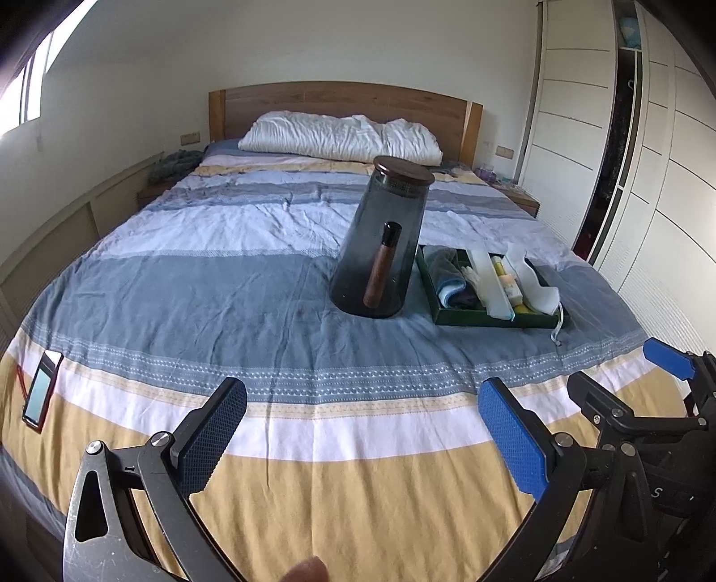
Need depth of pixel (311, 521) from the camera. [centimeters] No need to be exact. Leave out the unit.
20
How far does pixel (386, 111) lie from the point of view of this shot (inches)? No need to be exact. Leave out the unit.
58
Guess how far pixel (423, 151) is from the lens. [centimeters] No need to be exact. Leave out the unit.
124
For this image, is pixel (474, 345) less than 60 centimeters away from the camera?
Yes
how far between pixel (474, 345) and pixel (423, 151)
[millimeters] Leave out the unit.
1203
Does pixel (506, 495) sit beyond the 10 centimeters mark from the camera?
Yes
